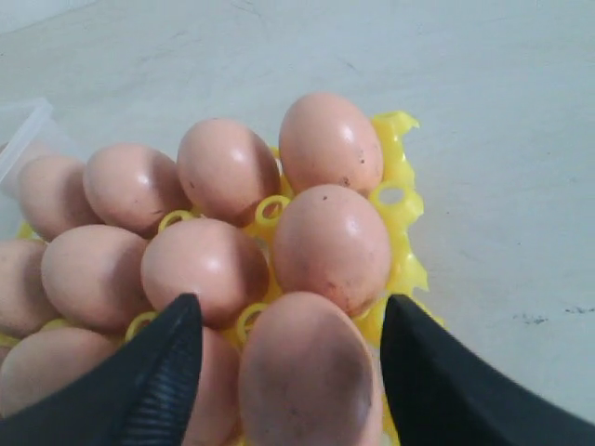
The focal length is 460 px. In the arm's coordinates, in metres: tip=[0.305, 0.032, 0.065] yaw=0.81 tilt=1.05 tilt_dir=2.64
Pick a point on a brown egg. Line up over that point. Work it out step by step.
Brown egg: pixel (306, 382)
Going straight down, the gripper lands at: (301, 331)
Offset right in the picture ≈ 0.000 m
Offset up in the picture ≈ -0.012 m
Picture right, in the arm's axes = (cos(yaw), sin(yaw)) = (cos(0.81), sin(0.81)) = (0.689, 0.724)
Picture up, in the arm's axes = (-sin(yaw), cos(yaw)) = (-0.724, 0.689)
Move = offset right * picture right + offset up * picture up = 0.000 * (0.689, 0.724) + (-0.012) * (-0.724, 0.689) = (0.009, -0.008) m
New position = tip + move = (0.305, 0.032) + (0.009, -0.008) = (0.314, 0.024) m
Length of the move = sqrt(0.009^2 + (-0.008)^2) = 0.012 m
Lined up before moving (within 0.02 m)? 0.012 < 0.02, so yes
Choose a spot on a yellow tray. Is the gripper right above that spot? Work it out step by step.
Yellow tray: pixel (400, 200)
Going straight down, the gripper lands at: (301, 331)
Offset right in the picture ≈ 0.028 m
Offset up in the picture ≈ 0.061 m
Picture right, in the arm's axes = (cos(yaw), sin(yaw)) = (cos(0.81), sin(0.81)) = (0.689, 0.724)
Picture up, in the arm's axes = (-sin(yaw), cos(yaw)) = (-0.724, 0.689)
Move = offset right * picture right + offset up * picture up = 0.028 * (0.689, 0.724) + 0.061 * (-0.724, 0.689) = (-0.025, 0.062) m
New position = tip + move = (0.305, 0.032) + (-0.025, 0.062) = (0.280, 0.094) m
Length of the move = sqrt((-0.025)^2 + 0.062^2) = 0.067 m
Lined up (within 0.02 m)? 0.067 >= 0.02, so no
